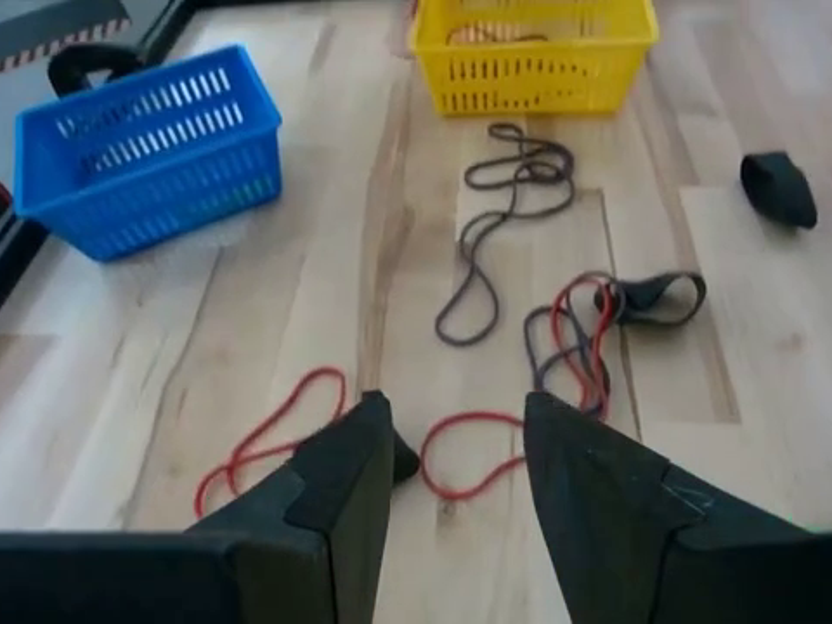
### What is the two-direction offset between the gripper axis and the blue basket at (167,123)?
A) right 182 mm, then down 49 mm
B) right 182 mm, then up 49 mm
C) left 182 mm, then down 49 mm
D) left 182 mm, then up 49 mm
D

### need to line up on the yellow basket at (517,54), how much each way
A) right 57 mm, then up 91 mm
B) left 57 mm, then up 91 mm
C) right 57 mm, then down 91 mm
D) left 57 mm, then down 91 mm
A

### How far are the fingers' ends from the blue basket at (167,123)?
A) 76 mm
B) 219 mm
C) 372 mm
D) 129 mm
C

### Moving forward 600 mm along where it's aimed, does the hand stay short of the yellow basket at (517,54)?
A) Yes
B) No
B

